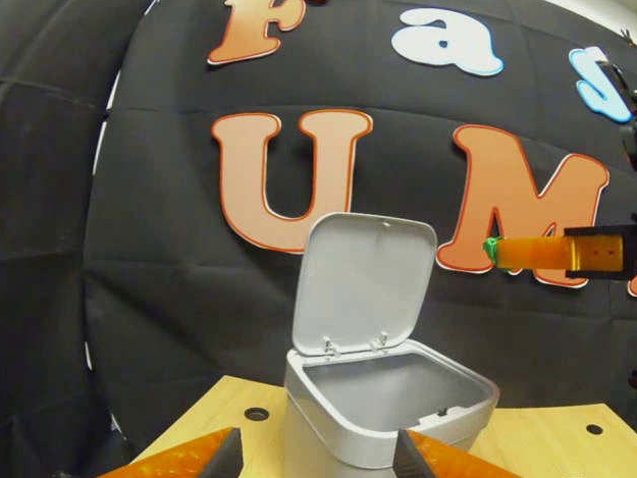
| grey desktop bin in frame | YES |
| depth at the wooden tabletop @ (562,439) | 477mm |
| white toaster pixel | can't see any white toaster |
